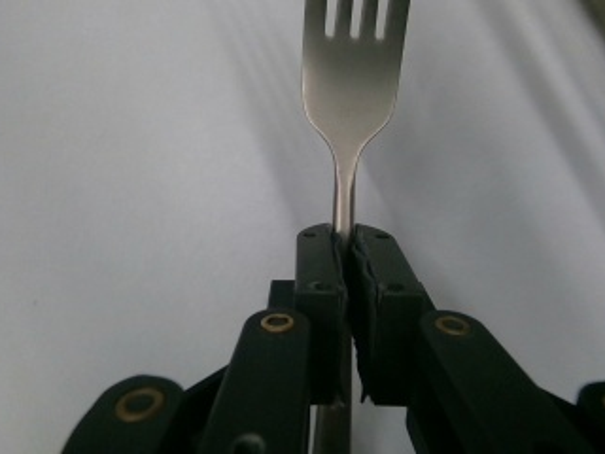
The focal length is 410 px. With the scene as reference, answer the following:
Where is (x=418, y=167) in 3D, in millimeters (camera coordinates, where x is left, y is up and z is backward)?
(-38, 19, -134)

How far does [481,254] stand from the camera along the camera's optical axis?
0.131 m

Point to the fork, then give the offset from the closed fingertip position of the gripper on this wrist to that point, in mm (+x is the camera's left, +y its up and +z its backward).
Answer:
(350, 84), offset (-1, 34, 33)

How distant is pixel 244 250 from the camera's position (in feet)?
0.433

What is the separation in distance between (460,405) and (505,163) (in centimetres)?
10.1

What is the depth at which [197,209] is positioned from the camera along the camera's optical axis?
0.134 m

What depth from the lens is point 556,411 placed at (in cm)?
5.2

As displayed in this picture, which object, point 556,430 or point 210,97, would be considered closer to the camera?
point 556,430

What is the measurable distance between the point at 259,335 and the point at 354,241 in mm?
33

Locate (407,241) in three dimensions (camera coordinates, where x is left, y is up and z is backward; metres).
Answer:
(-0.033, -0.005, -0.131)

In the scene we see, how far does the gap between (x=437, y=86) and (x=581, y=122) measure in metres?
0.048

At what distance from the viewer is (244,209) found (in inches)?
5.25

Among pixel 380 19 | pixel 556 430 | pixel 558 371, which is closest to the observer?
pixel 556 430

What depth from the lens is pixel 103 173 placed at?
0.444ft

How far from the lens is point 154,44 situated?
0.140 meters

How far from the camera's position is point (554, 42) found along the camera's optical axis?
0.137 meters

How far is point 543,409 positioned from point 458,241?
83 mm

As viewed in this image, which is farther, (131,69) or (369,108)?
(131,69)
